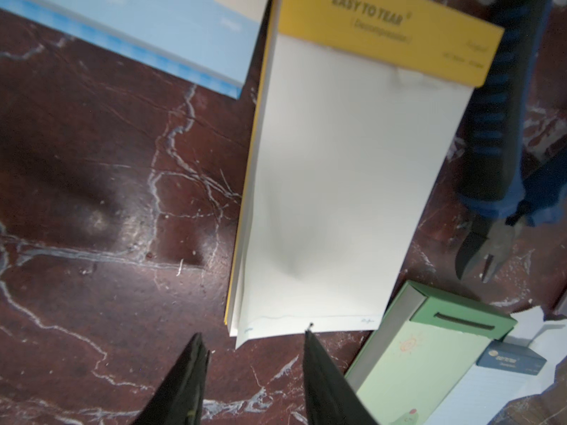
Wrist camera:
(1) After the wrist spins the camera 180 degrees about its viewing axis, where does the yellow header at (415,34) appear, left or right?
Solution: Left.
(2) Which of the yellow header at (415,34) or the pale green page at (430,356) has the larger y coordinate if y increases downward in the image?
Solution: The pale green page.
